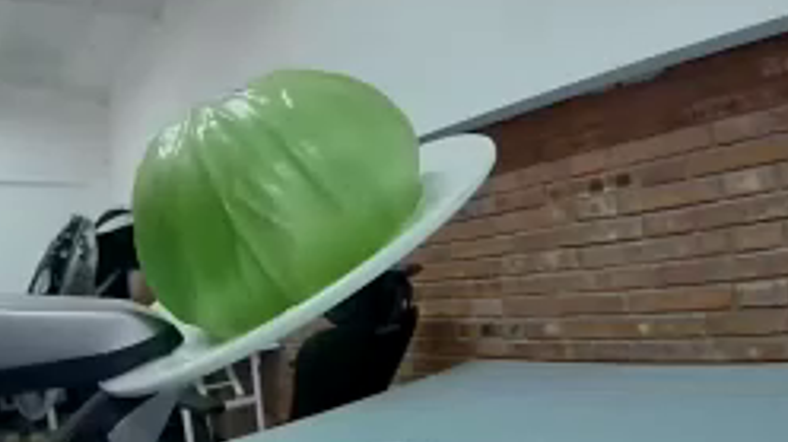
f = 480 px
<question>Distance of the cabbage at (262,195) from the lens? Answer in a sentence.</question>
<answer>The distance between the lens and the cabbage at (262,195) is 0.107 metres.</answer>
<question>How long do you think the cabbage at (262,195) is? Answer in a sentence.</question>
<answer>The object referred to as the cabbage at (262,195) is roughly 0.080 metres long.</answer>
